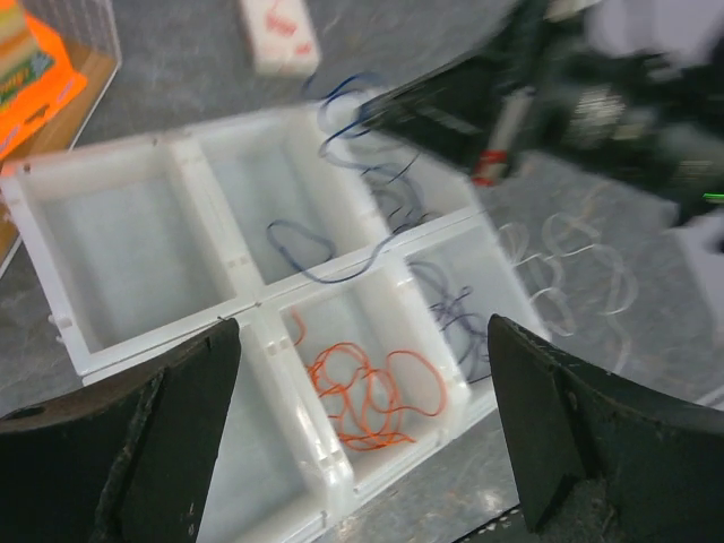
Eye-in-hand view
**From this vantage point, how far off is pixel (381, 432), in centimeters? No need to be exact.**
It's roughly 40cm from the lens.

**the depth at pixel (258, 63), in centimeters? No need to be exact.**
Somewhere near 46cm.

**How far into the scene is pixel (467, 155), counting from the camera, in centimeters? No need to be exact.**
25cm from the camera.

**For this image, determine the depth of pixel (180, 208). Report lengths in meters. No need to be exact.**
About 0.40m.

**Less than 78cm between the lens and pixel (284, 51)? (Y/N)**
Y

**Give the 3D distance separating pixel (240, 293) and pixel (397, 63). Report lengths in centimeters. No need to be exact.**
Looks like 39cm.

